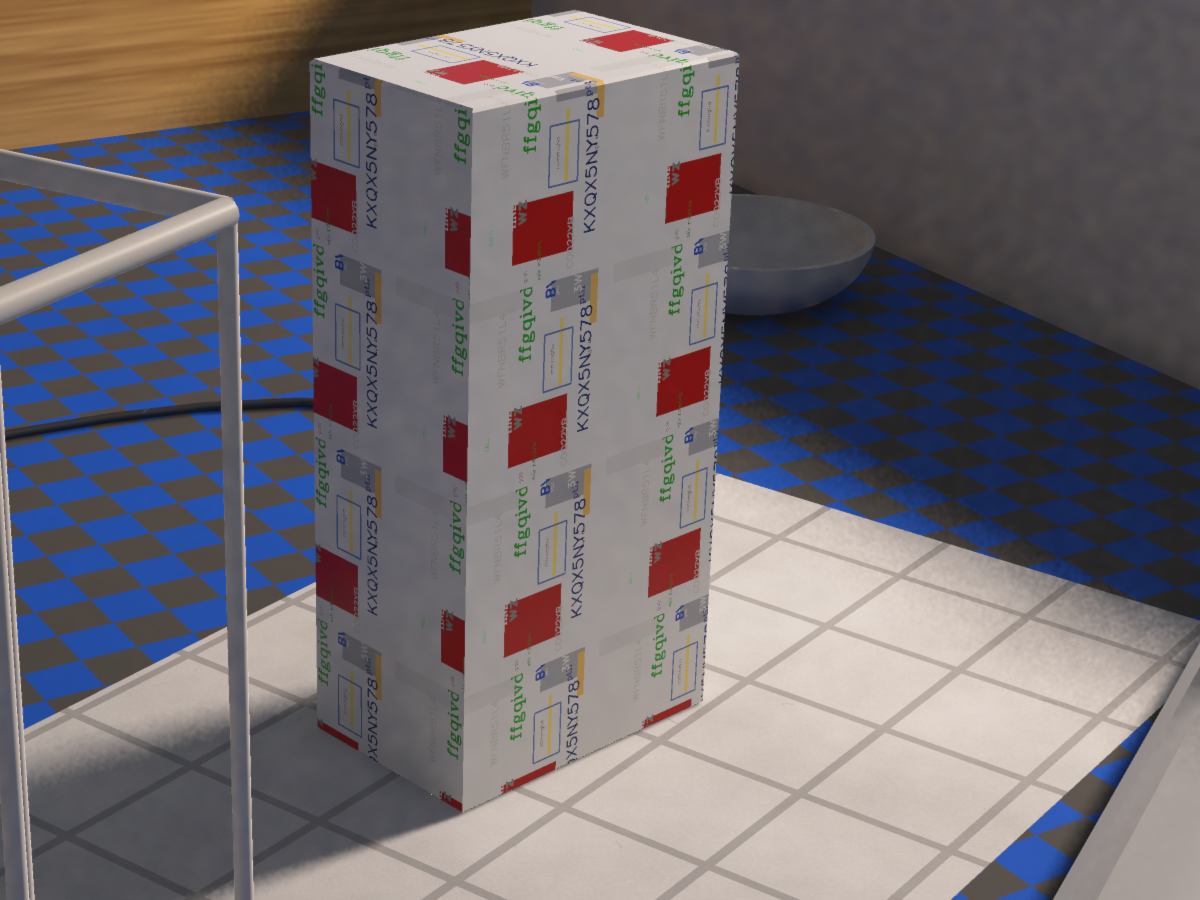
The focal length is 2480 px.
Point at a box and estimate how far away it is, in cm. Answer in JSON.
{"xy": [515, 390], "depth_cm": 59.0}
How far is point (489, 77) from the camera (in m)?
0.579
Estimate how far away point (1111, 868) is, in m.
0.602
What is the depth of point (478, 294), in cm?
57.1
